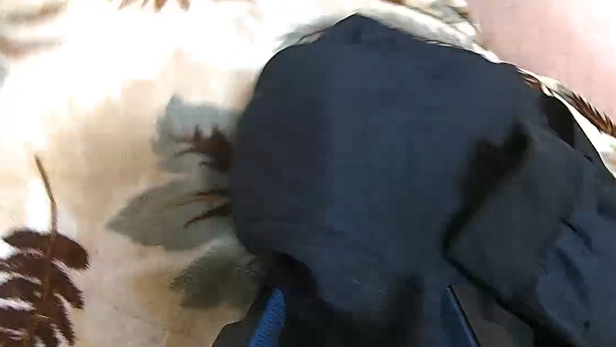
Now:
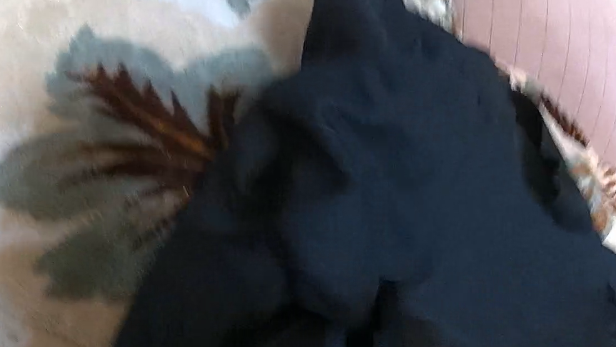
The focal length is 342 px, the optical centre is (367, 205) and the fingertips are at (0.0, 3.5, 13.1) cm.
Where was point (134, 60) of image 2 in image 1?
[224, 121]
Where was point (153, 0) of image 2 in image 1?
[227, 67]
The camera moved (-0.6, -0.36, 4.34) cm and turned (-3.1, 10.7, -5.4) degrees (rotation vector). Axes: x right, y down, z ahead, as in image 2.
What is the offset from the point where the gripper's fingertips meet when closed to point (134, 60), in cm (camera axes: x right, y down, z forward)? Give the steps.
Same point in image 1: (224, 121)
Lens distortion: too large to triangulate
Depth by eye: about 11.3 cm
Right of the camera: about -10.2 cm
Down from the camera: about -6.3 cm
From the fingertips = (right, down, depth) - fingertips = (-10.2, -6.3, 11.3) - (0.0, 3.5, 13.1) = (-10.2, -9.8, -1.8) cm
Between the fingers? no
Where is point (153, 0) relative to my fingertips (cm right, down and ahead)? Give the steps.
Same point in image 1: (227, 67)
Lens distortion: too large to triangulate
Depth by eye: about 12.0 cm
Right of the camera: about -10.5 cm
Down from the camera: about -10.0 cm
From the fingertips = (right, down, depth) - fingertips = (-10.5, -10.0, 12.0) - (0.0, 3.5, 13.1) = (-10.5, -13.5, -1.1) cm
Between the fingers? no
